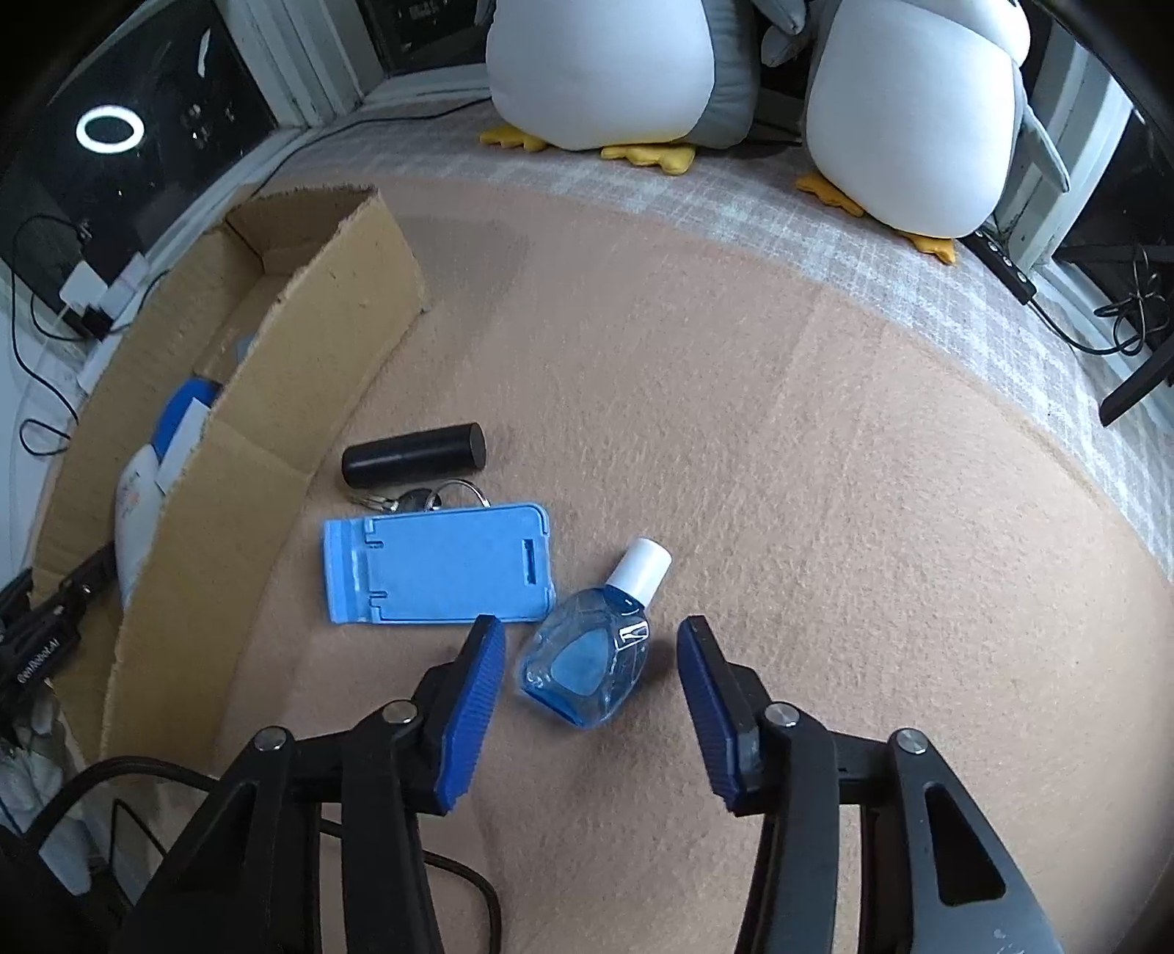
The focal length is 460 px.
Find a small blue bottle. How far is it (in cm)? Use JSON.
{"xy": [585, 657], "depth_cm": 12.1}
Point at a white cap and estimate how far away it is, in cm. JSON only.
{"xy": [646, 561], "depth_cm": 12.7}
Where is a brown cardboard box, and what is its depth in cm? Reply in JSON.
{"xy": [312, 269], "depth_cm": 11.2}
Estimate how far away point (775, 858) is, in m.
0.04
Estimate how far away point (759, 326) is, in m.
0.16
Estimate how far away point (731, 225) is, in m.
0.19
